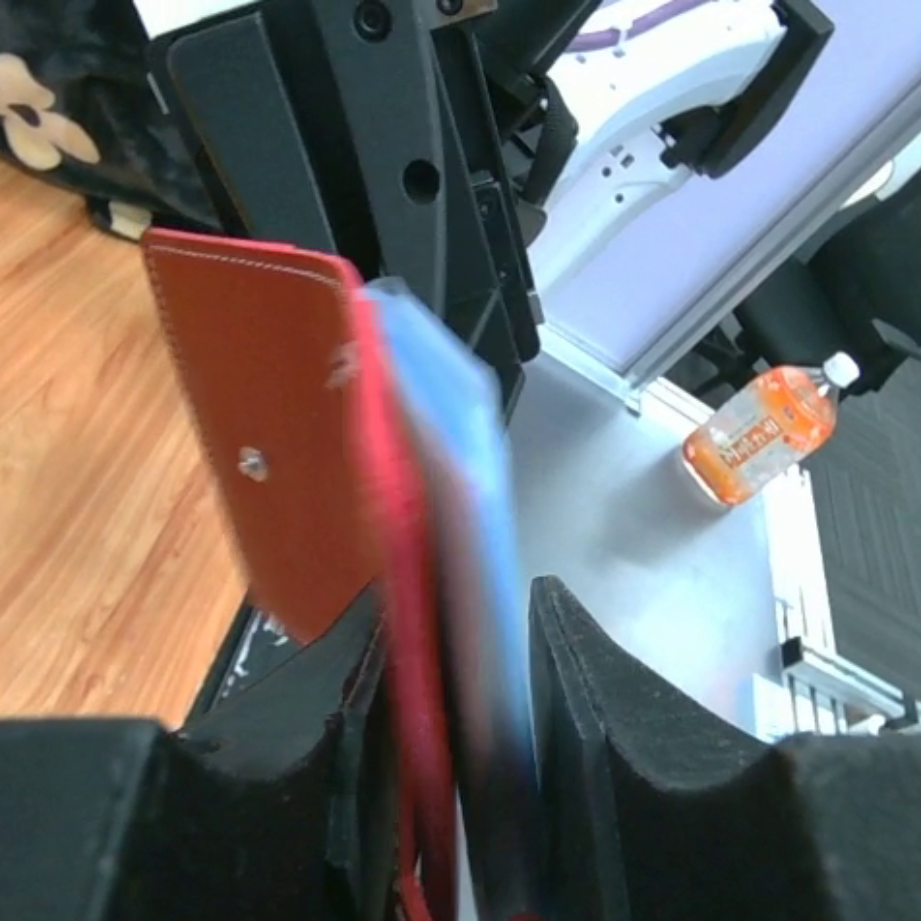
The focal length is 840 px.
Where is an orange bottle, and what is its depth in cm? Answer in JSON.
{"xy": [769, 426], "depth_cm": 85.9}
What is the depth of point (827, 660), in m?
0.844
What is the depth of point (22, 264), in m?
0.622
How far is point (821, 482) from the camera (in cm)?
293.0
